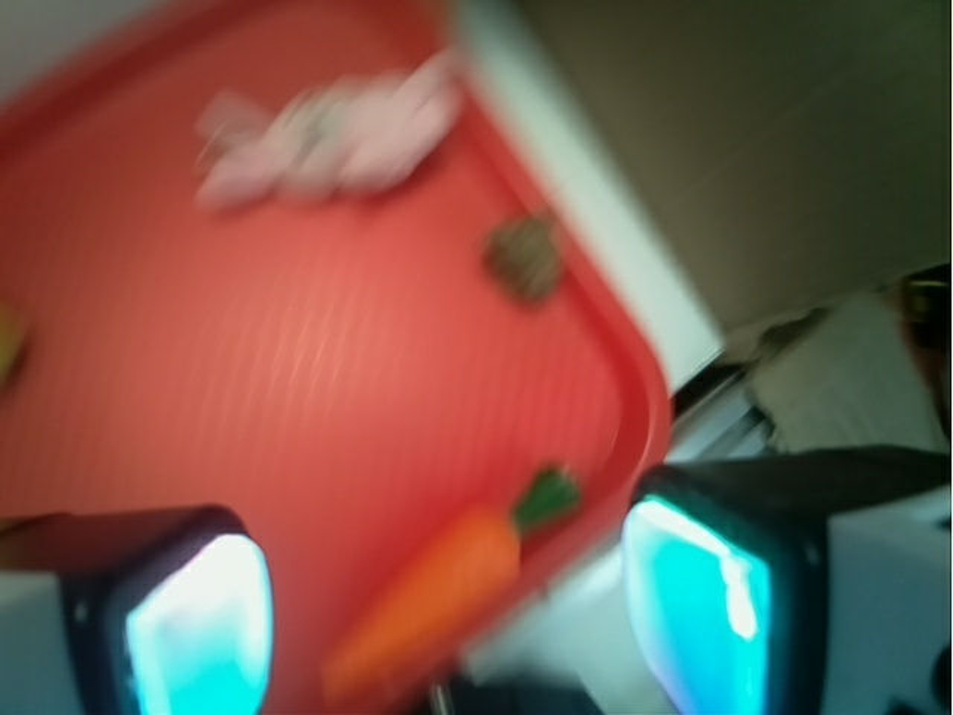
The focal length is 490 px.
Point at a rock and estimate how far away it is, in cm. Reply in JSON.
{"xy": [523, 259], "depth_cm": 21.9}
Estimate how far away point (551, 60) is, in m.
0.25
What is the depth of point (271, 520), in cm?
20.3
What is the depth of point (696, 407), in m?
0.23
